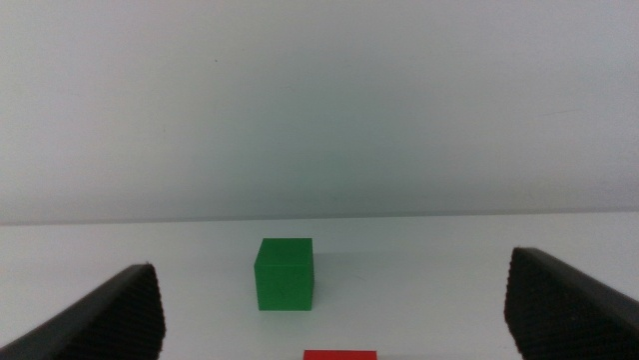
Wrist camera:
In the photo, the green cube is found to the left of the gripper.
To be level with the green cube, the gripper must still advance 26 centimeters.
